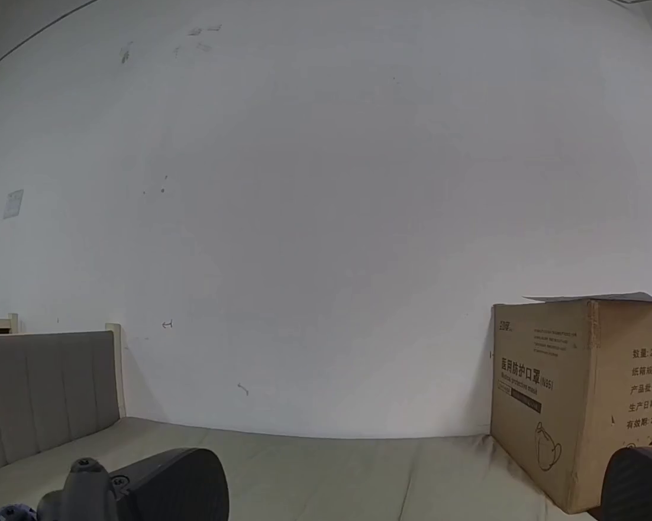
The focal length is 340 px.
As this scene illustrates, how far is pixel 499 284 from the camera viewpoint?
3.679 ft

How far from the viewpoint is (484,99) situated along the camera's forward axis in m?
1.238

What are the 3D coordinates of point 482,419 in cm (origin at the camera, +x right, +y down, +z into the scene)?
(56.1, 59.5, 105.2)

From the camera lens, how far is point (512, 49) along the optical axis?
4.137ft

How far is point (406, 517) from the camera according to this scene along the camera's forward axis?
0.571m

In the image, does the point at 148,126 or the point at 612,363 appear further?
the point at 148,126

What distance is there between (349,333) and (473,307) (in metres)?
0.462

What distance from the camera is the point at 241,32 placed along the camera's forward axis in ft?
4.862

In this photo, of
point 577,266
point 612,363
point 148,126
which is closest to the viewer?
point 612,363

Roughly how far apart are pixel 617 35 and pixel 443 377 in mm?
2239

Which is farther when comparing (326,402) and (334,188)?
(334,188)

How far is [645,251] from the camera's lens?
102.5 cm

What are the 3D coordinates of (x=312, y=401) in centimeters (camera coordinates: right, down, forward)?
(-6.7, 50.2, 115.0)

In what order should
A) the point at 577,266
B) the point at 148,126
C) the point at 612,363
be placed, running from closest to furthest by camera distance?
1. the point at 612,363
2. the point at 577,266
3. the point at 148,126

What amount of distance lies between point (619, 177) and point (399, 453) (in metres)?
1.518

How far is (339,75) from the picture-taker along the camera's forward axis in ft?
4.419

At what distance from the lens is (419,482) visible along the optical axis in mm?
729

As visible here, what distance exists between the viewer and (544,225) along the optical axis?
1.124 meters

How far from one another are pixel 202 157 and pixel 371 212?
761 mm

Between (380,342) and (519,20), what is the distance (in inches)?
69.75

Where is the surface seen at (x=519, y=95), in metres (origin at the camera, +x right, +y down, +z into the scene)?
(0.811, -0.773, 1.219)

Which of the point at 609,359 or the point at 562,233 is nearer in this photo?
the point at 609,359

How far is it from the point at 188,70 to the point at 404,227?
134.3 cm
